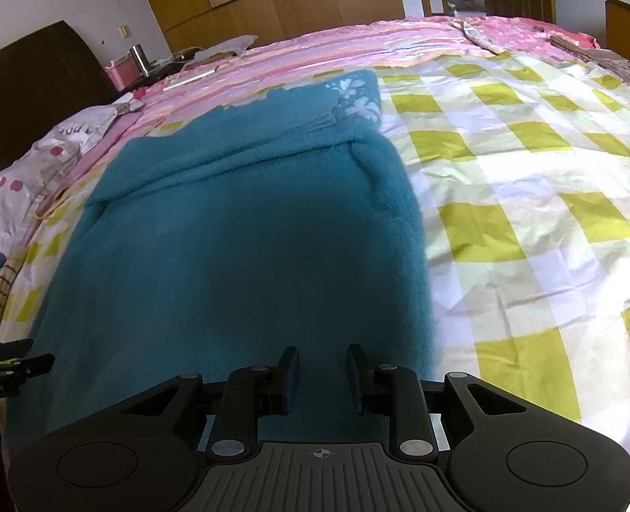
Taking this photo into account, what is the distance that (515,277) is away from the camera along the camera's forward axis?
173 millimetres

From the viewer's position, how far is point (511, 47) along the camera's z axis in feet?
1.70

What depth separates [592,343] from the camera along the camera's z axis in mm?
127

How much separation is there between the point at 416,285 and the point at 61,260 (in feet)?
1.35

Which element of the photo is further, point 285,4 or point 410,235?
point 285,4

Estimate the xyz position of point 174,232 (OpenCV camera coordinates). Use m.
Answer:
(-0.129, -0.022, 0.275)

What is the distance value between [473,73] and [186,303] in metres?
0.48

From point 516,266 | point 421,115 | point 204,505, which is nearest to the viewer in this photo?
point 204,505

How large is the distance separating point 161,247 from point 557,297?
310 mm

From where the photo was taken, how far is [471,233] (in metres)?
0.20

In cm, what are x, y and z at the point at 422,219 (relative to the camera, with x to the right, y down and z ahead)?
(7.6, -2.6, 21.7)

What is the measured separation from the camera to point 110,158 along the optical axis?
65.2 cm

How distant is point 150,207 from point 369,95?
272mm

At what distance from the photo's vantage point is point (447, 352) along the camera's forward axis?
0.15m

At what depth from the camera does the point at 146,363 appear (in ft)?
0.61

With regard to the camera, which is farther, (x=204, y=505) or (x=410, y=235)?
(x=410, y=235)

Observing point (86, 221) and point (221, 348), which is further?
point (86, 221)

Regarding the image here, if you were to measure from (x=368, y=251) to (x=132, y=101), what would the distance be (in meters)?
1.07

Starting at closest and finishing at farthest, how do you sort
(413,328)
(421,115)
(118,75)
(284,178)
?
(413,328), (284,178), (421,115), (118,75)

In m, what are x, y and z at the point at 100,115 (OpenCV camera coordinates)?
(-0.645, -0.434, 0.739)

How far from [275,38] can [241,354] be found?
2303 millimetres

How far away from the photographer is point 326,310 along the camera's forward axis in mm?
180

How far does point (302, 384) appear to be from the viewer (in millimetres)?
155
